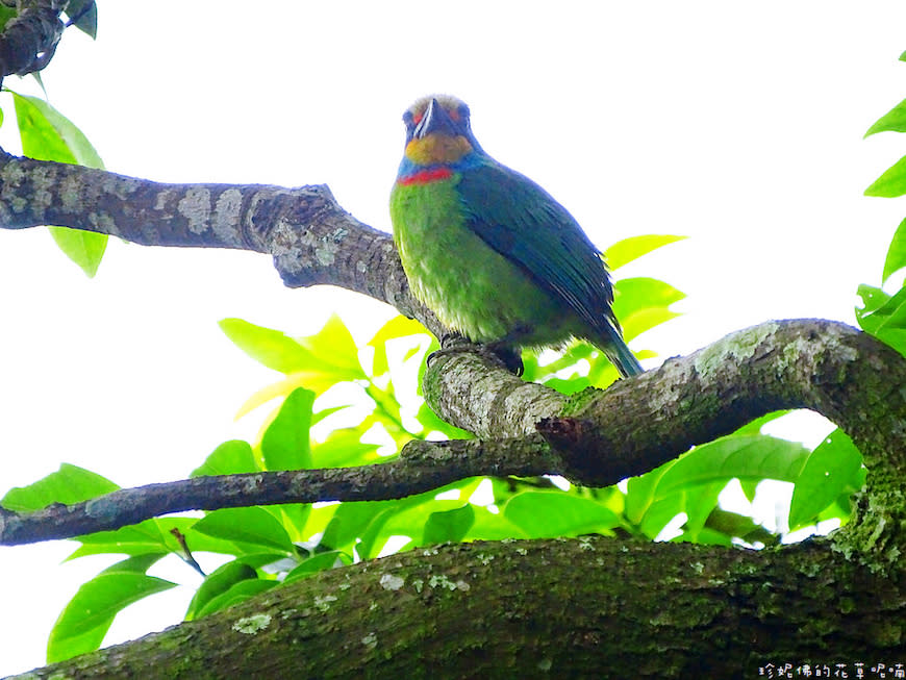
- The length of the green leaf at (x=61, y=148) is what in meters?
- Estimated 0.089 meters.
- How wide is the green leaf at (x=61, y=148) where the fingers would close on it in meters?
- Approximately 0.035 meters.
- Grasp planning: width of the green bird in meters?
- I'd put it at 0.081 meters.
- Estimate how far the green leaf at (x=61, y=148) lies from the green bird at (x=495, y=245) in the physical scene. [meters]
- I'd say 0.217 meters.
